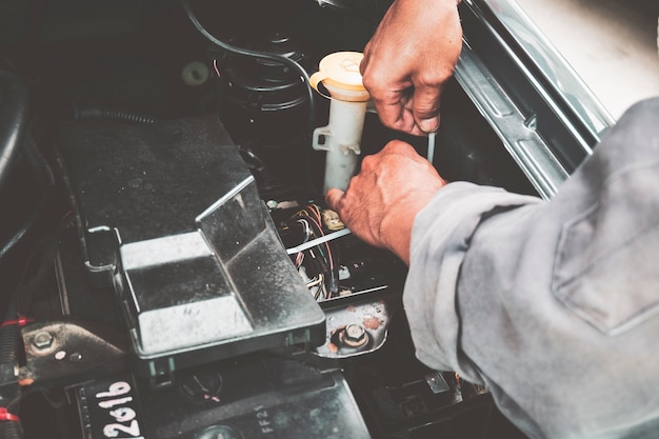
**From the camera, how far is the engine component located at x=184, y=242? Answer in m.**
Approximately 0.827 meters

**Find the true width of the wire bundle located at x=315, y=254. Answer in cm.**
Approximately 3.9 centimeters

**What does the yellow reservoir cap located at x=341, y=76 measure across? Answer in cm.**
Approximately 5.8 centimeters

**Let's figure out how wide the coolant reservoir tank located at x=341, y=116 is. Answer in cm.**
Approximately 5.4 centimeters

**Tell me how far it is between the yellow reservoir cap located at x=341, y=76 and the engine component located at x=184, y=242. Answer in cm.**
Approximately 26.7 centimeters

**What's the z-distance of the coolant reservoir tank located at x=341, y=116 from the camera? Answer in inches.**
Approximately 39.5 inches

